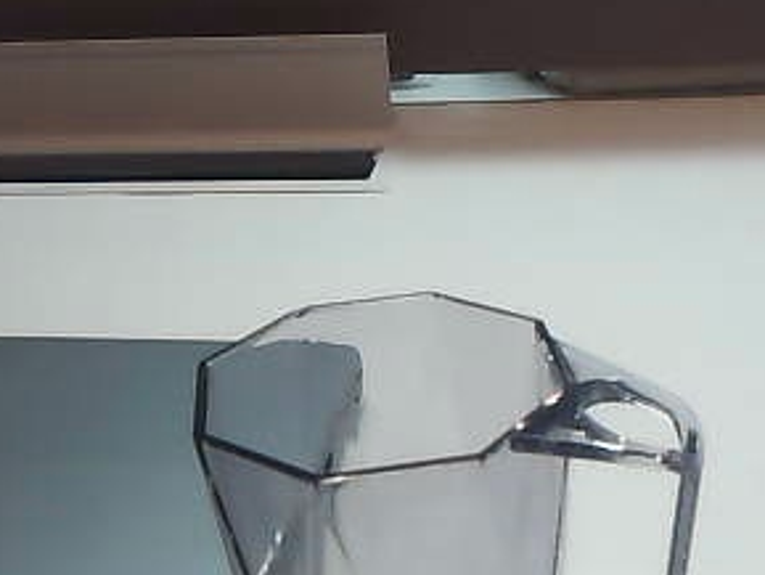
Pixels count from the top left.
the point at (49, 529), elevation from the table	21 mm.
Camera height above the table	225 mm.
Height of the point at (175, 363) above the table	22 mm.
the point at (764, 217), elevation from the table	0 mm.
